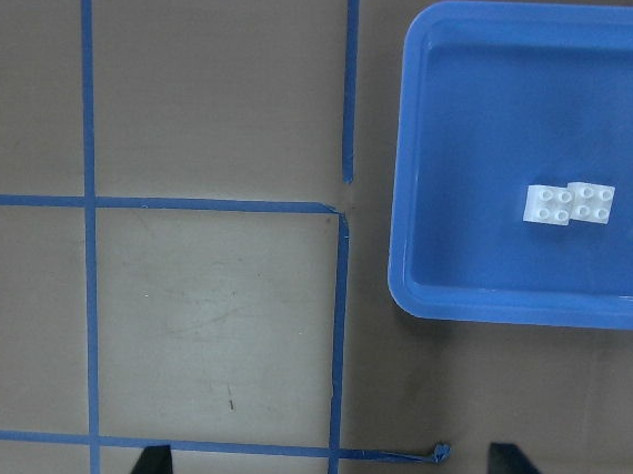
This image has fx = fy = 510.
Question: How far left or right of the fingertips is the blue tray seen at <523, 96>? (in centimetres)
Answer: Something like 19.2 cm to the right.

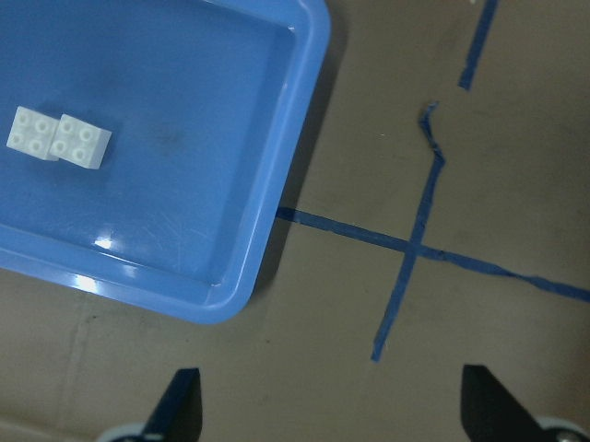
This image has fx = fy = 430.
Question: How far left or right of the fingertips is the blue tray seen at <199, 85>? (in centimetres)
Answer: Something like 9.0 cm to the left.

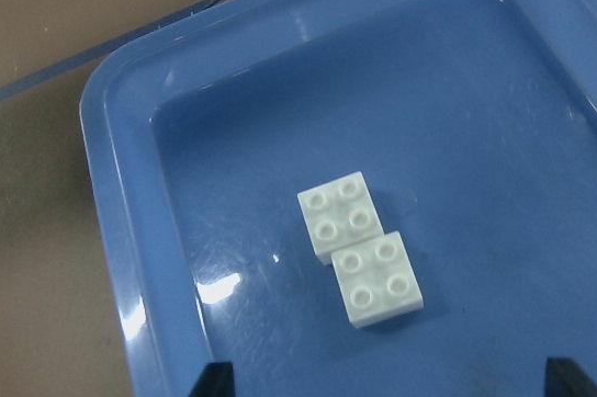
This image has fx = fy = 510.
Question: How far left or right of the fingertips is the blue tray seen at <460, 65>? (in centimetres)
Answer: Something like 4.8 cm to the right.

